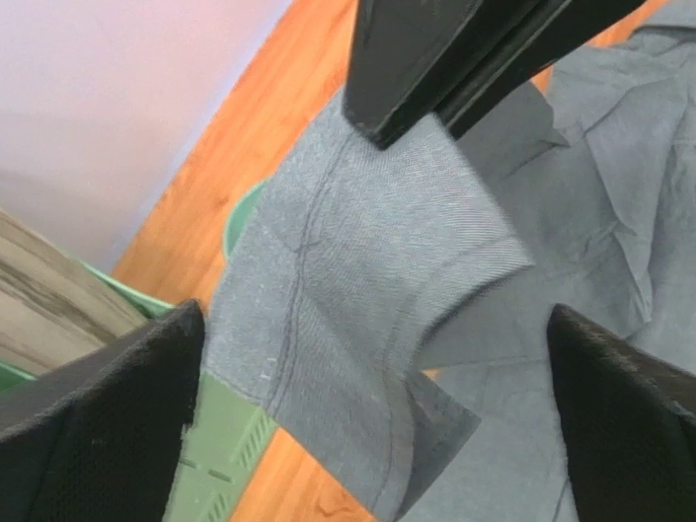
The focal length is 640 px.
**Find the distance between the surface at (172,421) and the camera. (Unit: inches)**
5.1 in

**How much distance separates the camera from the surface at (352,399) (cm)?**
13.2 cm

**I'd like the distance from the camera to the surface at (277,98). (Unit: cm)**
65.9 cm

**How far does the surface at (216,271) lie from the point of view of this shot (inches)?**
22.3 in

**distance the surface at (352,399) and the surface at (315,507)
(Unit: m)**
0.306 m

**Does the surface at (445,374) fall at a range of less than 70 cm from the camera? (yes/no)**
yes

